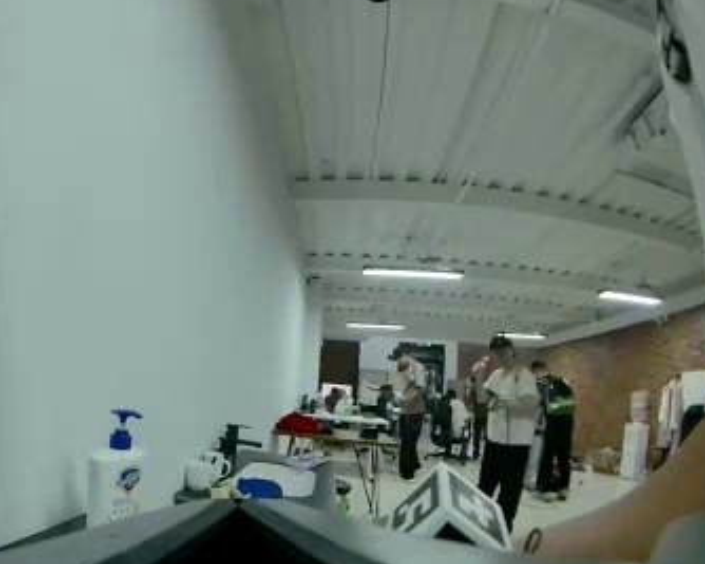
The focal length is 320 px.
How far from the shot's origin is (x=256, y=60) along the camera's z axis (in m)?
1.638

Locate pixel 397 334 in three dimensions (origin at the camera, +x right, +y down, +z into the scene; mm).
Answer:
(638, 714, 4560)

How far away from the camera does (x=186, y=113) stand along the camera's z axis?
81.2cm

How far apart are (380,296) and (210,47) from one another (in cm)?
387.2

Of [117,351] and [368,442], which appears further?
[368,442]

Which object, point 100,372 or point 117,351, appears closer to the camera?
point 100,372

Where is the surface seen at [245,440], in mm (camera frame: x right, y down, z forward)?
(-412, 662, 1170)

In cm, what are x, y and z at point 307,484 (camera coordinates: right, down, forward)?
(-12.9, 77.3, 107.9)

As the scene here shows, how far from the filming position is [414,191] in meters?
3.282

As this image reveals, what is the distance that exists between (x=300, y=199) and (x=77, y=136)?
9.164ft

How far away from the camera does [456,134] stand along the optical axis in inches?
105.46

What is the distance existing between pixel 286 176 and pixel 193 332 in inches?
86.06

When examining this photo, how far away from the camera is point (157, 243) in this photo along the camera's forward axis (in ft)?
2.157

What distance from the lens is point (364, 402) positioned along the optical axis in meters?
3.874

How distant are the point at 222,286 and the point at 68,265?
0.762m

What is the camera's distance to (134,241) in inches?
21.98

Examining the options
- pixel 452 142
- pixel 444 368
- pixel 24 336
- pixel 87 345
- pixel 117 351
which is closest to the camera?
pixel 24 336

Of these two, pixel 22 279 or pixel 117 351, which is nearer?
pixel 22 279

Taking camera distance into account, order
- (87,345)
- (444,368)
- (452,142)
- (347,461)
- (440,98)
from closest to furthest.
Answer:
(87,345), (440,98), (452,142), (347,461), (444,368)

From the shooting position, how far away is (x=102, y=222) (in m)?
0.456

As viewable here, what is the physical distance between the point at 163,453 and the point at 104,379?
13.63 inches

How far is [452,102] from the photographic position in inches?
93.03

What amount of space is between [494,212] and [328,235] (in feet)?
6.258
